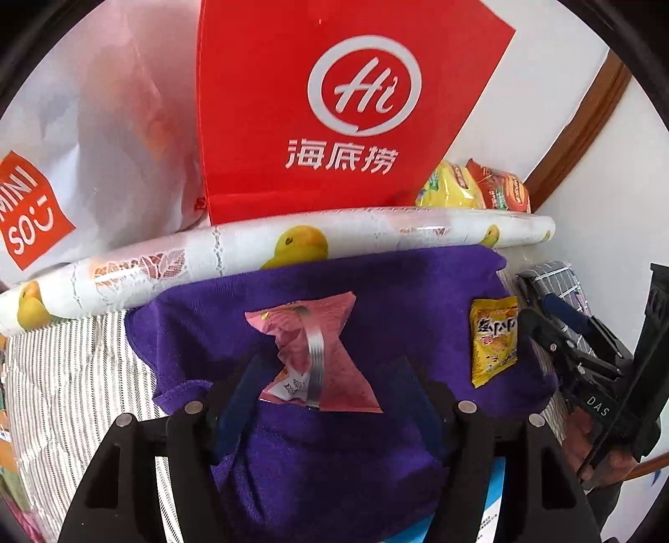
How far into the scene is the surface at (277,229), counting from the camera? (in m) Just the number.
0.176

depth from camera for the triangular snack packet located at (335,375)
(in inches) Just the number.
5.8

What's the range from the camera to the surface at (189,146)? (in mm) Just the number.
185

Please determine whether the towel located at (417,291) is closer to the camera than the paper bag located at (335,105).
No.

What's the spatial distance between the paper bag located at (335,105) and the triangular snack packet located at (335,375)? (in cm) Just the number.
17.9

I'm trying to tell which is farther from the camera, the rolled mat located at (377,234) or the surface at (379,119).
rolled mat located at (377,234)

